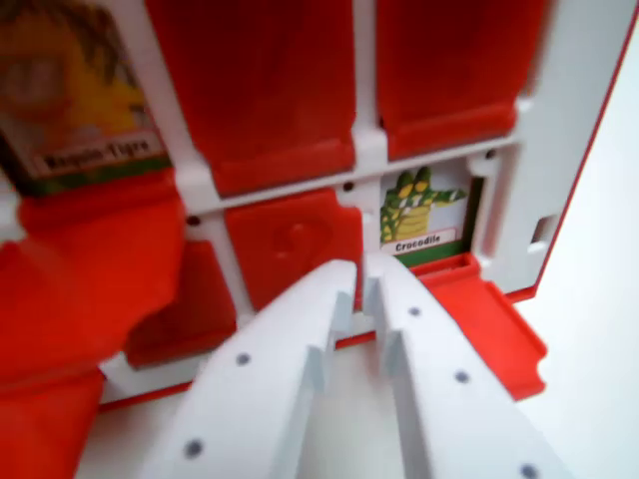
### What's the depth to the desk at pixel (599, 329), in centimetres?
11 centimetres

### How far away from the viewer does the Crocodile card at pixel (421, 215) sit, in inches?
3 inches

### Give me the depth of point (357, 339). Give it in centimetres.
10 centimetres

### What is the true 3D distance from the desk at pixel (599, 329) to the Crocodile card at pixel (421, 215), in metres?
0.08 metres

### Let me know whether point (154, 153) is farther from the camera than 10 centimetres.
no

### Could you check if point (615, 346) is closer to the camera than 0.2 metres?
yes

